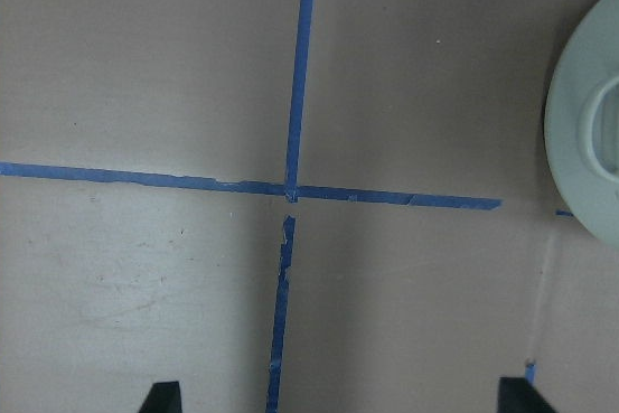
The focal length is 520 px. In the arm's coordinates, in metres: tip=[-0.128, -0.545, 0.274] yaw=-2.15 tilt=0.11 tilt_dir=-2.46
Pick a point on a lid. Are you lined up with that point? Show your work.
Lid: pixel (599, 94)
Where the gripper would land: (277, 226)
Error right in the image ≈ 0.194 m
Error up in the image ≈ 0.098 m
Image right, in the arm's axes = (cos(yaw), sin(yaw)) = (cos(-2.15), sin(-2.15)) = (-0.547, -0.837)
Image up, in the arm's axes = (-sin(yaw), cos(yaw)) = (0.837, -0.547)
Move = error right × image right + error up × image up = 0.194 × (-0.547, -0.837) + 0.098 × (0.837, -0.547) = (-0.024, -0.216) m
Goal = tip + move = (-0.128, -0.545) + (-0.024, -0.216) = (-0.152, -0.761) m
Length of the move = √((-0.024)² + (-0.216)²) = 0.217 m
Lined up (within 0.02 m)? 0.217 ≥ 0.02, so no
